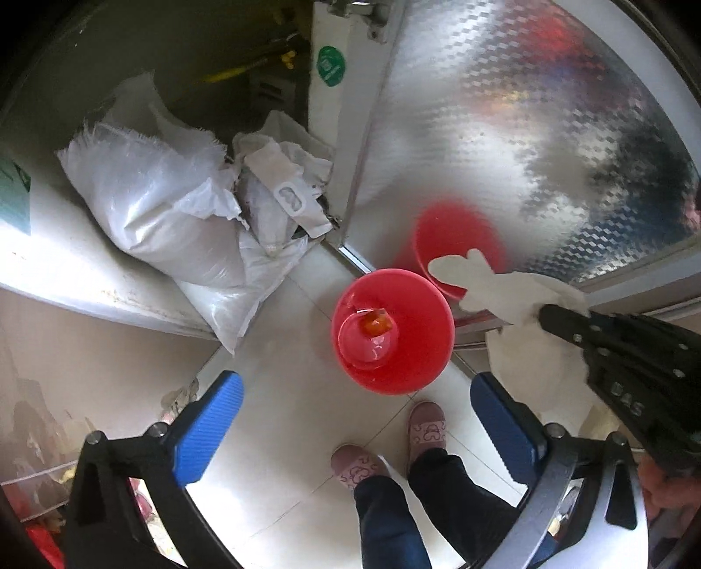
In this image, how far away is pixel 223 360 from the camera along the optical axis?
61.2 centimetres

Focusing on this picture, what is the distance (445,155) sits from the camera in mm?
244

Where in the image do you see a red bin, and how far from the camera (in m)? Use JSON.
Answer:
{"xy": [408, 368], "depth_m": 0.541}

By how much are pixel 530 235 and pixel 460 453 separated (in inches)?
26.93

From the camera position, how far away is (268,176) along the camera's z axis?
39.1cm

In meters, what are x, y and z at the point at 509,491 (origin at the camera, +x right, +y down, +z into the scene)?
(0.548, 0.695, 0.631)

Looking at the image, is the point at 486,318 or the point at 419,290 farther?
the point at 419,290

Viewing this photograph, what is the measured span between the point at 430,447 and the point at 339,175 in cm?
63.4

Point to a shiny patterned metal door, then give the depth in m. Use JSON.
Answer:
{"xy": [526, 131], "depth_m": 0.154}

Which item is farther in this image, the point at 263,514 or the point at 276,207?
the point at 263,514

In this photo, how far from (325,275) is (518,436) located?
2.144ft

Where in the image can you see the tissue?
(495, 289)

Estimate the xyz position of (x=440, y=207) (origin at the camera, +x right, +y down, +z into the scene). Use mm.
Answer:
(110, -112, 316)

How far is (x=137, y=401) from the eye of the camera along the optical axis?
35.8cm

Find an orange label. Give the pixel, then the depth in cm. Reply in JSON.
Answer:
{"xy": [375, 326], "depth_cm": 58.4}

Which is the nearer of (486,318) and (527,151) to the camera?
(527,151)

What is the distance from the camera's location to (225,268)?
446 mm

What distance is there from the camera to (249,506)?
53.2 cm

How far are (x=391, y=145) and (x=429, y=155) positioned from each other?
5.2 centimetres

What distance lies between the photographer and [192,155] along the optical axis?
0.234m

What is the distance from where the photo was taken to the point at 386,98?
22.7cm
